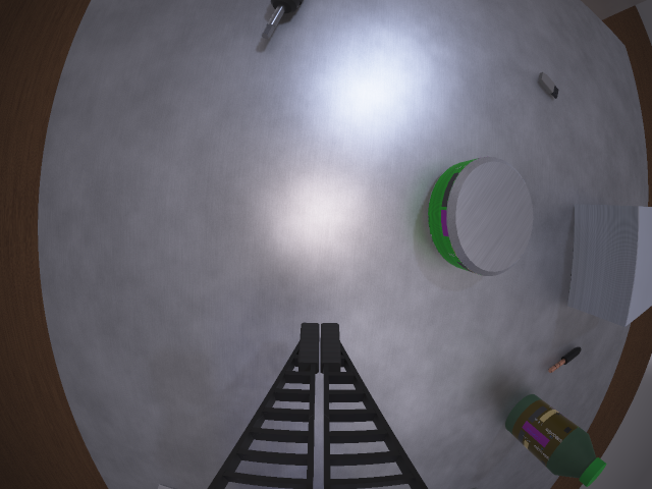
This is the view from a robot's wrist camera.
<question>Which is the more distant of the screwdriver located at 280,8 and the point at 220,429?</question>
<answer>The point at 220,429.</answer>
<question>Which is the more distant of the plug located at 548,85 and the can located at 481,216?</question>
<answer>The plug.</answer>
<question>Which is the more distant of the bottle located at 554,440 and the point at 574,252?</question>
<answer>The point at 574,252.</answer>
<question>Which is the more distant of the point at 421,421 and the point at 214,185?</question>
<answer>The point at 421,421.</answer>
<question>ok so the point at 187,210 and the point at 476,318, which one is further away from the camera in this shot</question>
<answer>The point at 476,318.</answer>
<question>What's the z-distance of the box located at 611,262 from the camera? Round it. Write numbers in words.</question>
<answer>Eighteen centimetres.</answer>
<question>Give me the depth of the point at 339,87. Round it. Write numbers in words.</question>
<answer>Eighteen centimetres.</answer>
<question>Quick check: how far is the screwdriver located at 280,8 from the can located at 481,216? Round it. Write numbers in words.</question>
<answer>Twenty centimetres.</answer>
